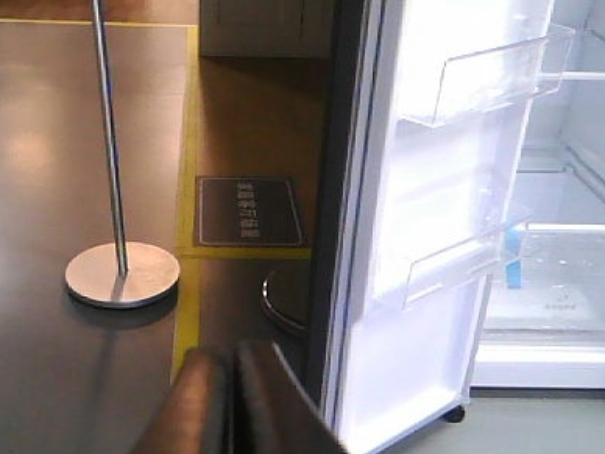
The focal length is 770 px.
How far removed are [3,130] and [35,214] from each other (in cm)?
68.3

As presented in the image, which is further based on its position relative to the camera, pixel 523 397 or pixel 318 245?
pixel 523 397

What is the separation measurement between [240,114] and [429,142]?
191.9cm

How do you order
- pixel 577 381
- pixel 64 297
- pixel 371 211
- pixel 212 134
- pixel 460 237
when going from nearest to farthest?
pixel 371 211 < pixel 460 237 < pixel 577 381 < pixel 64 297 < pixel 212 134

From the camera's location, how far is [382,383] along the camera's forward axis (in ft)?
4.100

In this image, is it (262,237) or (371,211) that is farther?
(262,237)

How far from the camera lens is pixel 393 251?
109.7 cm

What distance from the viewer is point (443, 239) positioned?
1.176 m

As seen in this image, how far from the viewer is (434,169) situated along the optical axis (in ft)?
3.547

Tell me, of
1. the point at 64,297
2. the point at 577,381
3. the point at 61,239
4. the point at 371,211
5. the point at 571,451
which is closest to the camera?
the point at 371,211

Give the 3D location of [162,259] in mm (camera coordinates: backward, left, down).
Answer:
(-1848, 338, 80)

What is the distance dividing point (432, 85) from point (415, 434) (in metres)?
0.721

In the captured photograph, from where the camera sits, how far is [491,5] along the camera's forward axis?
1033 millimetres

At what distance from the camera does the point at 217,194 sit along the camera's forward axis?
7.468ft

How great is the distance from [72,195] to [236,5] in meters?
1.730

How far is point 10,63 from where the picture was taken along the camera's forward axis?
3.288 metres

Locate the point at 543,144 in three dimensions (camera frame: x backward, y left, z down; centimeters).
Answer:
(-180.3, -54.0, -18.8)

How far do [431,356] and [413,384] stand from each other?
0.055m

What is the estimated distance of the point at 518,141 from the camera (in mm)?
1168

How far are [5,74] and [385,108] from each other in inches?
104.92

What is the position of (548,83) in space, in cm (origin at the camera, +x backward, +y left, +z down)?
(-115.3, -35.2, -20.8)

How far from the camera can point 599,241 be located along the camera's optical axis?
1.470 metres
